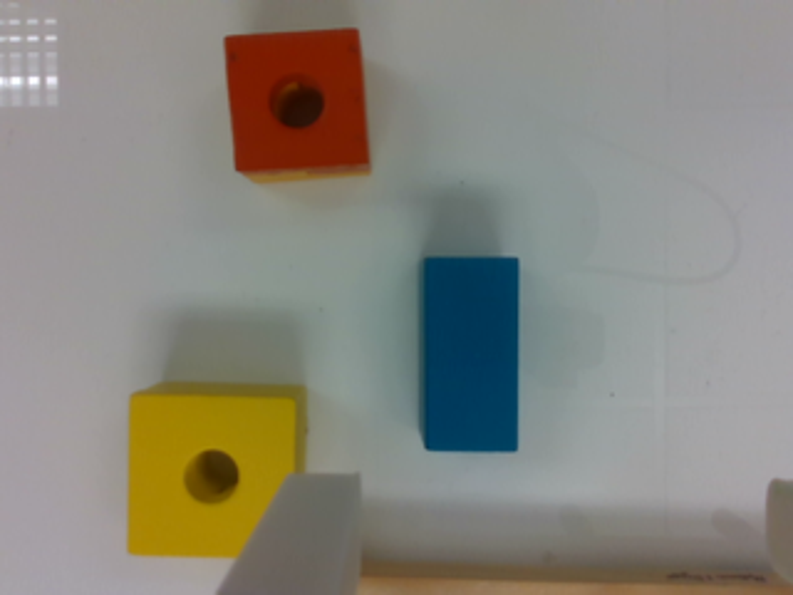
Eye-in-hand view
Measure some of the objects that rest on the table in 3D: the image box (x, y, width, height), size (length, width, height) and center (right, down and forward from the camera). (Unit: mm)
1. red cube: [226, 30, 143, 153], [42, 40, 29], [-29, -58, 240] mm
2. yellow block: [129, 382, 176, 176], [51, 49, 29], [-54, 52, 245] mm

